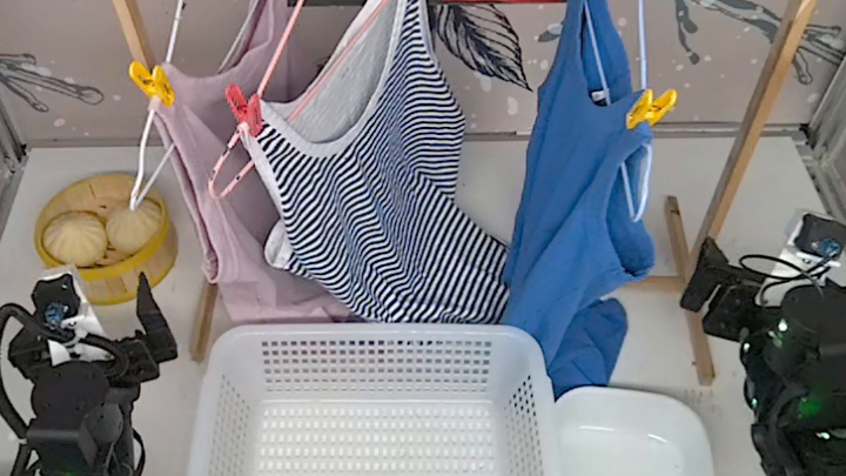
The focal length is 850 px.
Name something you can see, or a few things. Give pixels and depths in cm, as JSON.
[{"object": "white wire hanger", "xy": [139, 187], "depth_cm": 64.3}, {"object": "pink tank top", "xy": [222, 162], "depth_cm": 67.4}, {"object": "yellow clothespin", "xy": [160, 87], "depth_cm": 64.9}, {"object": "striped tank top", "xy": [361, 136], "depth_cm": 85.6}, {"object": "white plastic tray", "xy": [644, 458], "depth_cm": 92.1}, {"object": "red clothespin on striped top", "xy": [252, 115], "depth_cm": 67.1}]
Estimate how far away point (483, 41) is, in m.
1.20
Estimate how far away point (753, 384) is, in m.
0.71
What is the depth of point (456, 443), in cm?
93.8
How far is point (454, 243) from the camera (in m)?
1.05
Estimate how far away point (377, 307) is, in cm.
92.1
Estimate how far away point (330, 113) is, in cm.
82.1
